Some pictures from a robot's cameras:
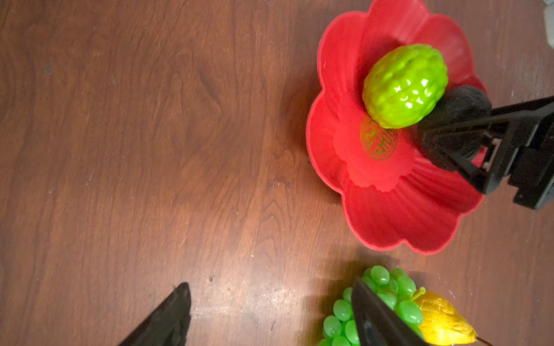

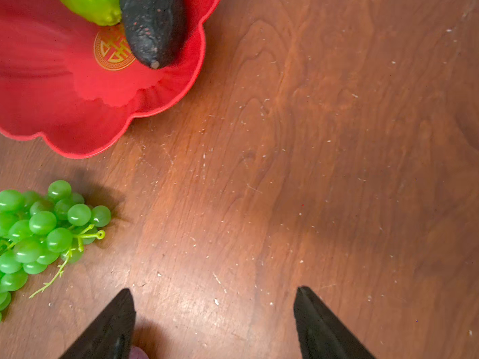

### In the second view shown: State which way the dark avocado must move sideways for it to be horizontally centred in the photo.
Right.

